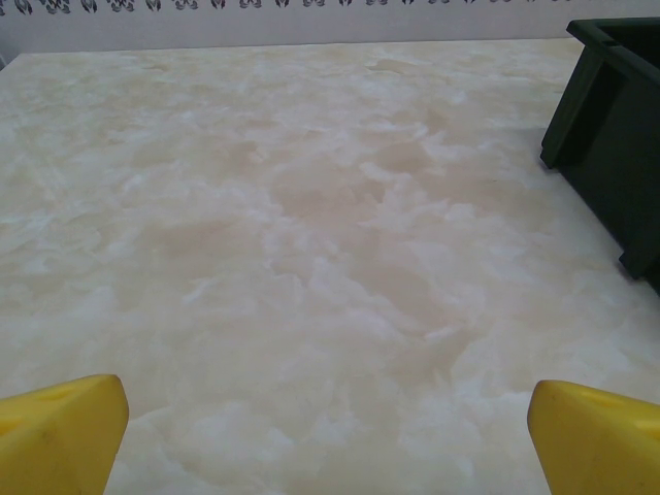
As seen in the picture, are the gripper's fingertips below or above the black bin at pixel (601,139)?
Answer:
below
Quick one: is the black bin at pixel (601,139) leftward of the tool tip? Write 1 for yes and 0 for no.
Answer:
0
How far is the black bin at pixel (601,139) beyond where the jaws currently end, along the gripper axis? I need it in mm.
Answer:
160 mm
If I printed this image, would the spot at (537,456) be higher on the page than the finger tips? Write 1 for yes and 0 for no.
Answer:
0
